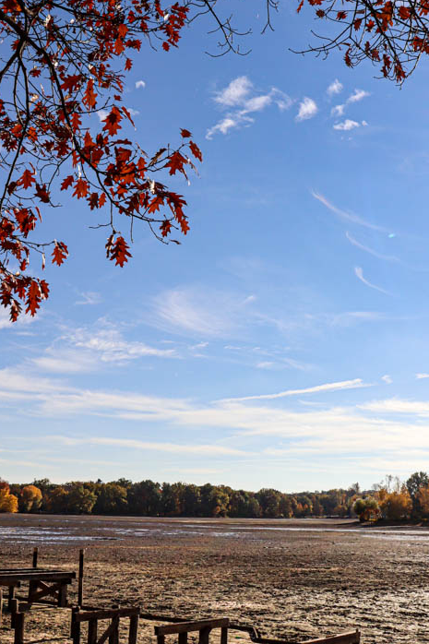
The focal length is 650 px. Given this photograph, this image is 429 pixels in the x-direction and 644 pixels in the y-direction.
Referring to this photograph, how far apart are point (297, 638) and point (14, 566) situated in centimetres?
1721

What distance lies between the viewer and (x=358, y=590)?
76.7ft

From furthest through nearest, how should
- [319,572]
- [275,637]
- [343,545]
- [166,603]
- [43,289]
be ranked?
[343,545] > [319,572] > [166,603] > [275,637] > [43,289]

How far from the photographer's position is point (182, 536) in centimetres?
6286

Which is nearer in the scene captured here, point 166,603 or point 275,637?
point 275,637

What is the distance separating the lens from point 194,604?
19.0m

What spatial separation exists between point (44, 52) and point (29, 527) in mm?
78848

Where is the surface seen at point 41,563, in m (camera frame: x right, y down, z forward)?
(-8.19, 11.45, 31.53)

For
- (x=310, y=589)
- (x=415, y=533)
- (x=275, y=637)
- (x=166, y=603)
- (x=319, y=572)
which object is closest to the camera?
(x=275, y=637)

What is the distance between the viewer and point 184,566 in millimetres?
31095

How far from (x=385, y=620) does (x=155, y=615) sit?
626 cm

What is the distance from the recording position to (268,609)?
18.4 metres

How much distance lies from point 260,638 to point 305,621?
4.59 metres

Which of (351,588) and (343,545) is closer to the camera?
(351,588)

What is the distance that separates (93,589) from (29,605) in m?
6.18

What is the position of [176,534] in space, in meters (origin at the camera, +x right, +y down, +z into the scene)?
(-3.80, 21.54, 66.84)

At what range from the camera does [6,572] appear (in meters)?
15.8

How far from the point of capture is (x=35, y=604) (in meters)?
17.4

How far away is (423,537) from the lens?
68.6 metres

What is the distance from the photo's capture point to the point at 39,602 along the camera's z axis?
17.6 meters

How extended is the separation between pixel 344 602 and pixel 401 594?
341 centimetres

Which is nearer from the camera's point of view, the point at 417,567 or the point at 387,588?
the point at 387,588

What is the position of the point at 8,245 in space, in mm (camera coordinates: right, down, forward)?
(-2296, -857, 7252)
